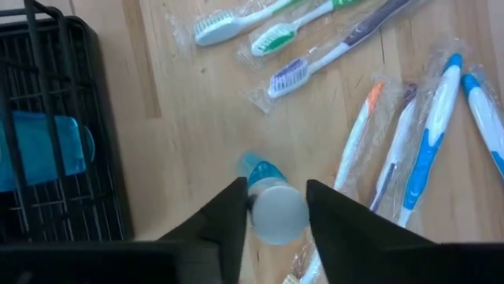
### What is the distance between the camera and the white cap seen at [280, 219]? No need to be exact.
9 cm

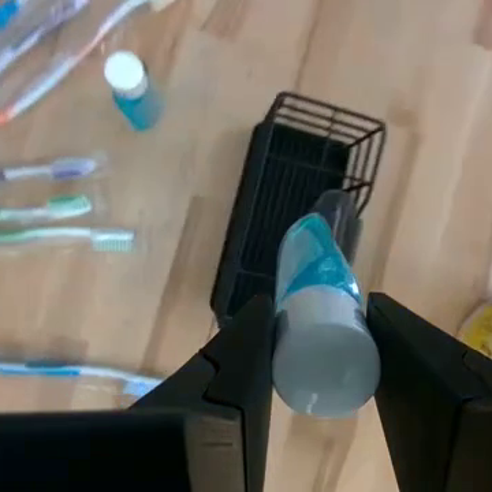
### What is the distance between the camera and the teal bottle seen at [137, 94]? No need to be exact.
28 cm

